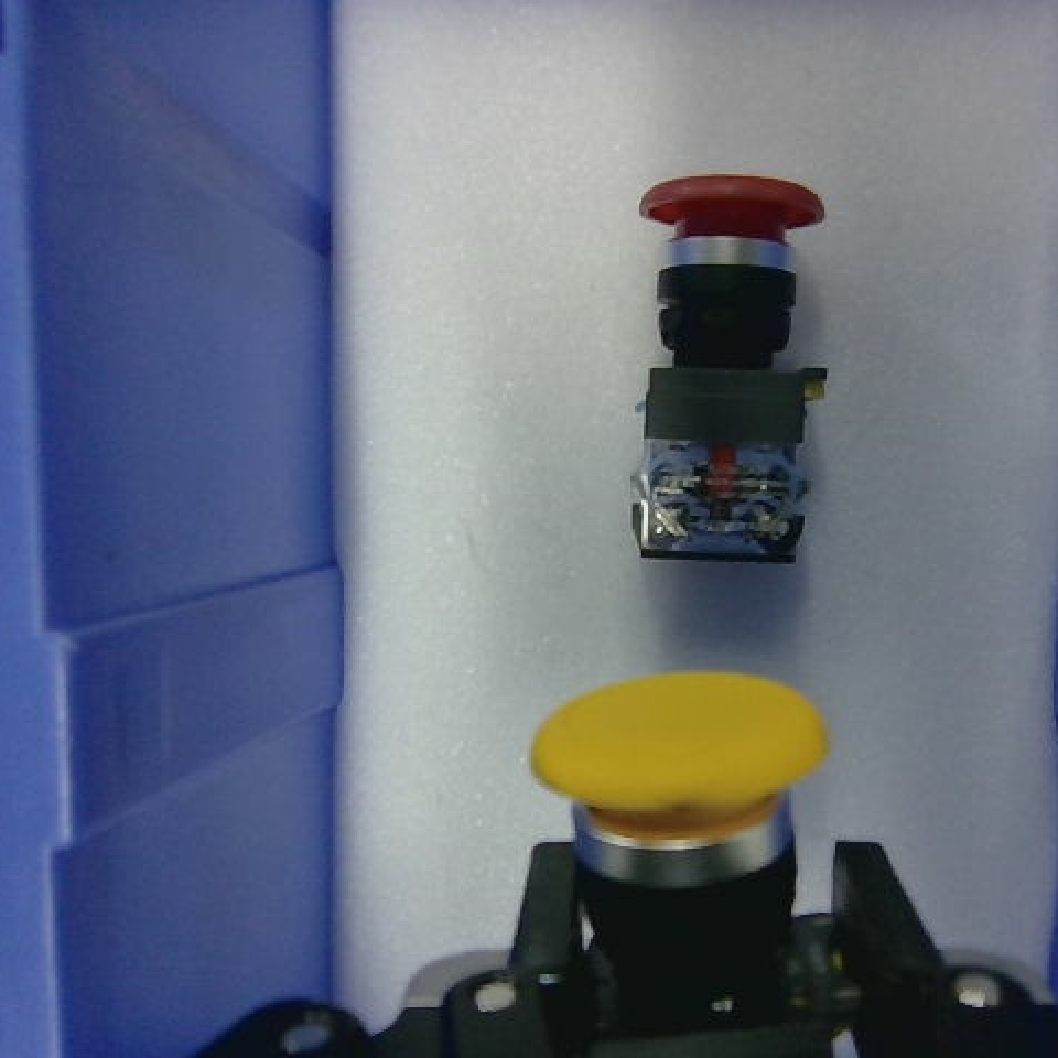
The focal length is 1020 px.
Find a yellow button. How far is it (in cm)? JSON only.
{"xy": [704, 743], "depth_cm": 14.3}
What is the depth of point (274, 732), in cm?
20.9
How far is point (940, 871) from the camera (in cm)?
23.6
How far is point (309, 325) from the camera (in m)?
0.220
